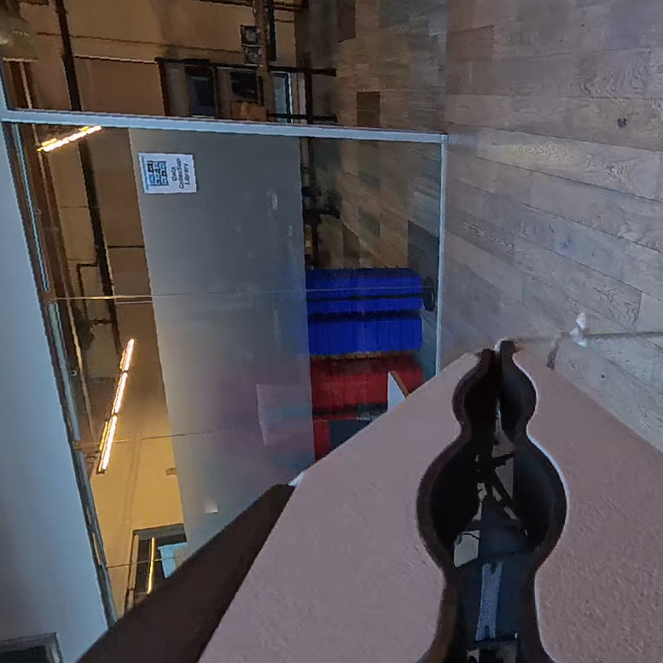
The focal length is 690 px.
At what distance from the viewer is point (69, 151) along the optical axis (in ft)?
14.330

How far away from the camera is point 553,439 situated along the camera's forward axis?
98 millimetres

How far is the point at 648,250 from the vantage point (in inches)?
93.10

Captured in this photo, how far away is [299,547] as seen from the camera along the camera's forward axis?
0.285ft

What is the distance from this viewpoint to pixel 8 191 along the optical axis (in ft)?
14.125

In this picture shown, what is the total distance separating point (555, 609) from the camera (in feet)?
0.228
